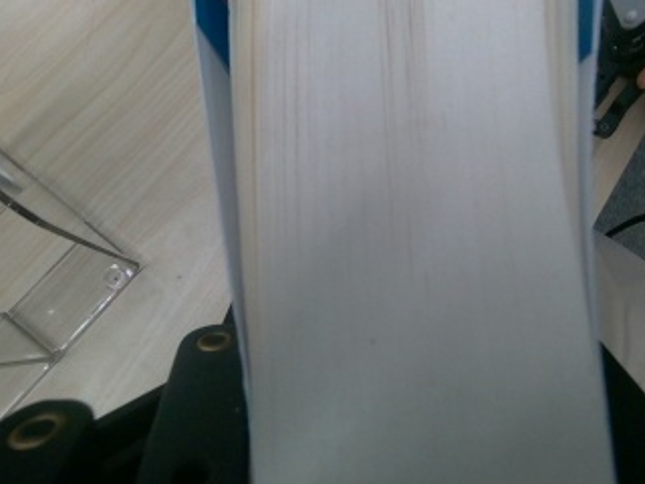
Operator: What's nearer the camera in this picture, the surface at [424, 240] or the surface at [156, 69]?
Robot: The surface at [424, 240]
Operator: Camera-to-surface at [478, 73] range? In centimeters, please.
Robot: 6.4cm
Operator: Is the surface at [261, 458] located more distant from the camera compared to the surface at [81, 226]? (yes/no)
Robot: No
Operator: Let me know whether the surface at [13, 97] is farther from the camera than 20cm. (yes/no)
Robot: Yes
